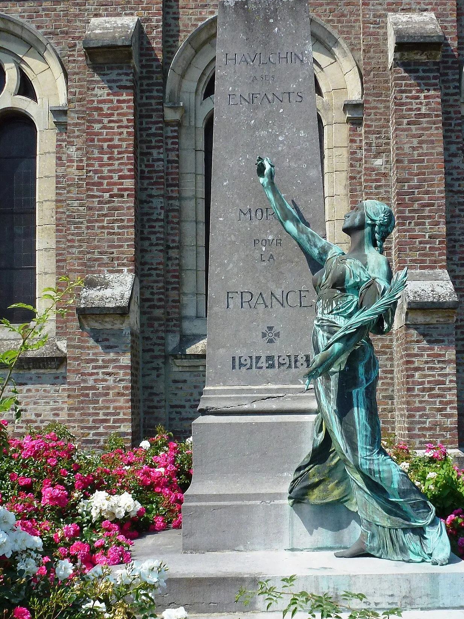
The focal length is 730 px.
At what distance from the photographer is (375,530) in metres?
3.90

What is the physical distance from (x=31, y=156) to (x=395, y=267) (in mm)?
5632

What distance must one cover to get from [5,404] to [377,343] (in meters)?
6.67

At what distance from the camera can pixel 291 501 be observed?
425 centimetres

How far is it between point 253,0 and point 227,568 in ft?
12.6

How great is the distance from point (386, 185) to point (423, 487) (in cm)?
542

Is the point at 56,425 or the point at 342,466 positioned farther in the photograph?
the point at 56,425

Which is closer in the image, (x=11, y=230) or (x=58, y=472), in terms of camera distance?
(x=58, y=472)

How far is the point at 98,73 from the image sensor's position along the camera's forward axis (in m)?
10.2

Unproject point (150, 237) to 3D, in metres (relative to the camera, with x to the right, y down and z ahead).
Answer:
(-1.12, -0.97, 10.32)

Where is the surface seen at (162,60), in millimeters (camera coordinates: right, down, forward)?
(-966, -3474, 10780)

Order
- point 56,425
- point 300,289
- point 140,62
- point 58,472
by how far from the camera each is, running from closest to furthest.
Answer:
point 300,289, point 58,472, point 56,425, point 140,62

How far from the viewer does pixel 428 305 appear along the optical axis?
9177 millimetres

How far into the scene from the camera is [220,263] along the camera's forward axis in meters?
5.02

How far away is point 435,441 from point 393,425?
755 mm

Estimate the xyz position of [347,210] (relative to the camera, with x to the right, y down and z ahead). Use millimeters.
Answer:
(1633, -1390, 10499)

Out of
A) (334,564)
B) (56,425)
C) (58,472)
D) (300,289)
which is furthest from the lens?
(56,425)

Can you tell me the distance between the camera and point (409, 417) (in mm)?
9145

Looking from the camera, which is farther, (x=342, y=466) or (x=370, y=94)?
(x=370, y=94)

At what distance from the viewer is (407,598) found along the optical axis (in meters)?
3.59

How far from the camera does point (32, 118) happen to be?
11.2m

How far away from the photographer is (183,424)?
32.8 ft

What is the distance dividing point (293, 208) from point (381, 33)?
667 centimetres
